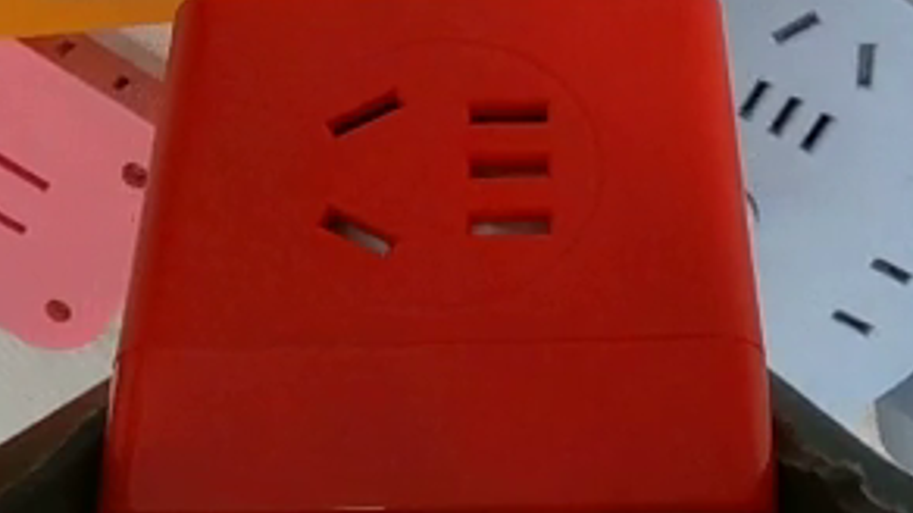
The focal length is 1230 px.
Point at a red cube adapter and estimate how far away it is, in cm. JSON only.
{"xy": [442, 376], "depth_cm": 10.7}
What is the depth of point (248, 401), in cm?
10.6
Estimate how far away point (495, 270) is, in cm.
11.2
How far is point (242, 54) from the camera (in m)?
0.126
